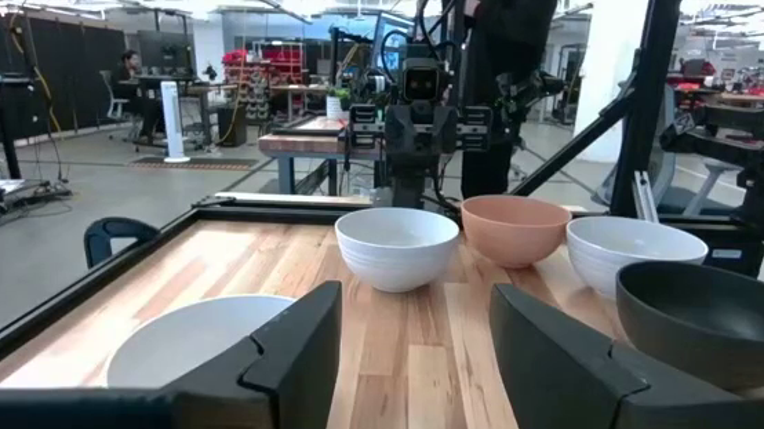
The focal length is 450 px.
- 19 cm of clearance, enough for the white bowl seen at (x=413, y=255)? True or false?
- true
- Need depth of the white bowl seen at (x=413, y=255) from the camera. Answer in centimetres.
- 48 cm
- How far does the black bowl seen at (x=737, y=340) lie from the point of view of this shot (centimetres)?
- 34 cm
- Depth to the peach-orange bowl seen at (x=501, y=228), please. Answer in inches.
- 22 in
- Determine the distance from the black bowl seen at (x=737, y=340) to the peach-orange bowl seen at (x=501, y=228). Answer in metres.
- 0.27 m
